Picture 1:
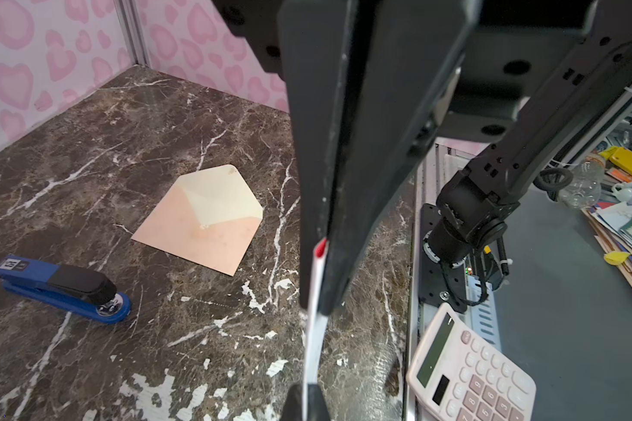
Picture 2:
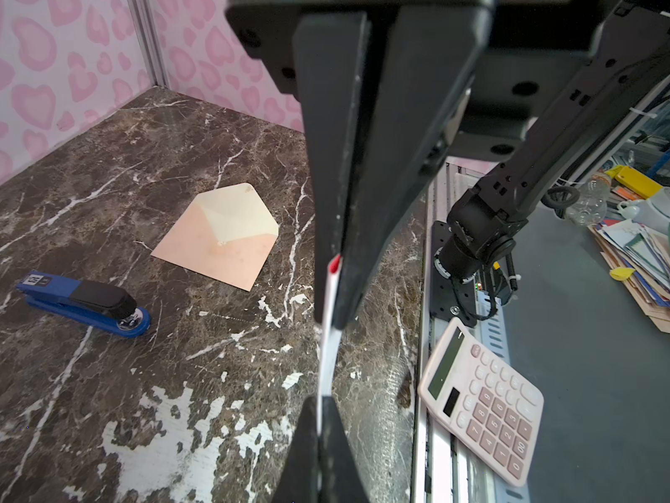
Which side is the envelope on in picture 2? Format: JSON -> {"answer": "left"}
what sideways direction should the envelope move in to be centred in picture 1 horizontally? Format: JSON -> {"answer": "right"}
